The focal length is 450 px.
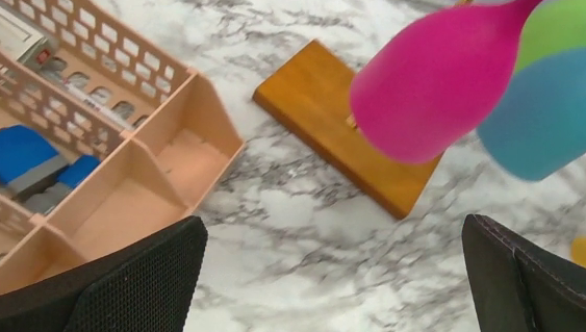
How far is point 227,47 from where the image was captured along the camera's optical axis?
52.5 cm

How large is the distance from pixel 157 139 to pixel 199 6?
0.213m

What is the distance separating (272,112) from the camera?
0.494m

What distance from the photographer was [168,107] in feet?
1.215

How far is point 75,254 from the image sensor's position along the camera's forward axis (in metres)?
0.311

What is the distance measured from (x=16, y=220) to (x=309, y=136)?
26.8cm

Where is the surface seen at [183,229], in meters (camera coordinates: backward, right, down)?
(-0.135, -0.031, 0.018)

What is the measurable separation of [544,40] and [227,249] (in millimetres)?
333

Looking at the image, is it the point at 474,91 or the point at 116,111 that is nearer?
the point at 474,91

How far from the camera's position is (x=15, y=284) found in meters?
0.316

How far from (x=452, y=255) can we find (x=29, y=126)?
43.0 cm

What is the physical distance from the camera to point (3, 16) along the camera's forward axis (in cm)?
39.3

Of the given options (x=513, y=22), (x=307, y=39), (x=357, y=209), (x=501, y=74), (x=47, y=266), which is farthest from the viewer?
(x=307, y=39)

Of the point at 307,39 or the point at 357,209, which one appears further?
the point at 307,39

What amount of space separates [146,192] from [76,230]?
0.191 feet

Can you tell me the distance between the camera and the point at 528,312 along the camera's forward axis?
0.090 m

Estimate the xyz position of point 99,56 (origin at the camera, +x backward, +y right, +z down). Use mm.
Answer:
(-433, -173, -99)

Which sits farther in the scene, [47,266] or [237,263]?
[237,263]

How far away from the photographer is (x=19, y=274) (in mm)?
311

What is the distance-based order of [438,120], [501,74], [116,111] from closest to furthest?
[501,74]
[438,120]
[116,111]

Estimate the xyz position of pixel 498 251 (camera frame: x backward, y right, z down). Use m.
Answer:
(-0.109, 0.053, 0.022)

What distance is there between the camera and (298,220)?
1.486 feet

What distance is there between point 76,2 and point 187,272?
13.16 inches
